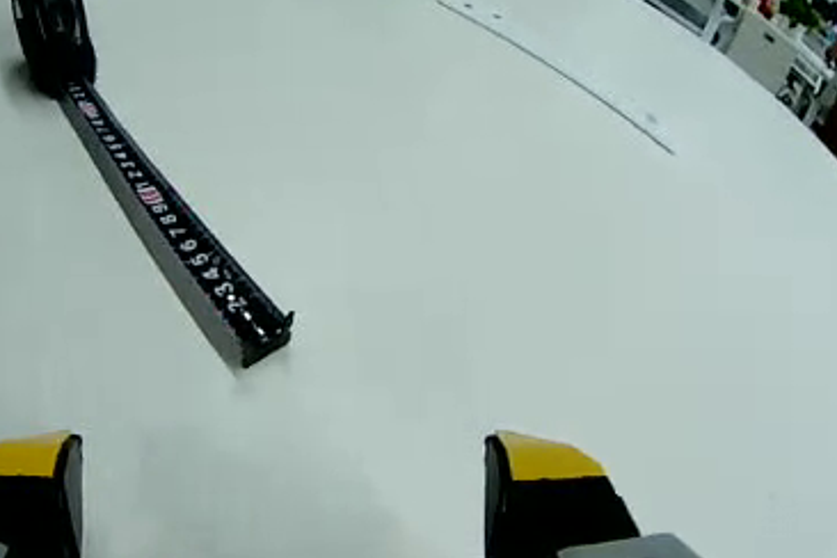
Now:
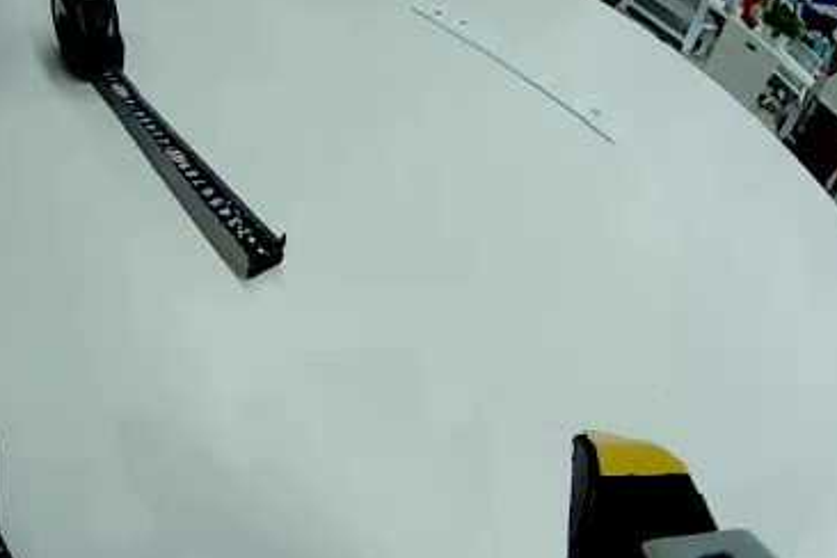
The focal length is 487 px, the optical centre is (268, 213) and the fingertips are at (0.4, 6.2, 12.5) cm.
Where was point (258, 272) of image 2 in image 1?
[255, 360]
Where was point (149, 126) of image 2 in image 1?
[119, 155]
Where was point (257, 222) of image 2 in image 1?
[254, 290]
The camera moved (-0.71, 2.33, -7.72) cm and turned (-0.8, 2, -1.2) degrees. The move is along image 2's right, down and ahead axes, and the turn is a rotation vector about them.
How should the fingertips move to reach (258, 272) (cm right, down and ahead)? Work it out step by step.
Match in image 1: (255, 360)
Lens distortion: small
Corrected for the turn = (255, 360) rotated by (0.8, -2, 1.2) degrees = (235, 352)
Parallax in y = 352 - 272 = 80 px
Pixels from centre = 352 - 213 = 139 px
Depth = (focal length * move down - pixels from centre * move ahead) / parallax = (487 * 2.33 - 139 * (-7.72)) / 80 = (1134.71 - (-1073.08)) / 80 = 2207.79 / 80 = 27.6 cm
Right of the camera = (x - centre x) * depth / focal length = (258 - 268) * 27.6 / 487 = -0.6 cm
Down from the camera = (y - centre y) * depth / focal length = (272 - 213) * 27.6 / 487 = 3.3 cm
From the fingertips = (right, down, depth) - fingertips = (-0.6, 3.3, 27.6) - (0.4, 6.2, 12.5) = (-1.0, -2.9, 15.1) cm
Between the fingers? no
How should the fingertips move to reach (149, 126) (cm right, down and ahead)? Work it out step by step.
Match in image 1: (119, 155)
Lens distortion: small
Corrected for the turn = (119, 155) rotated by (0.8, -2, 1.2) degrees = (101, 144)
Parallax in x = 101 - 149 = -48 px
Pixels from centre = 101 - 268 = -167 px
Depth = (focal length * move right - pixels from centre * move ahead) / parallax = (487 * (-0.71) - (-167) * (-7.72)) / (-48) = (-345.77 - 1289.24) / (-48) = -1635.01 / (-48) = 34.1 cm
Right of the camera ≈ -8.6 cm
Down from the camera ≈ -6.3 cm
From the fingertips = (right, down, depth) - fingertips = (-8.6, -6.3, 34.1) - (0.4, 6.2, 12.5) = (-9.0, -12.5, 21.6) cm
Between the fingers? no
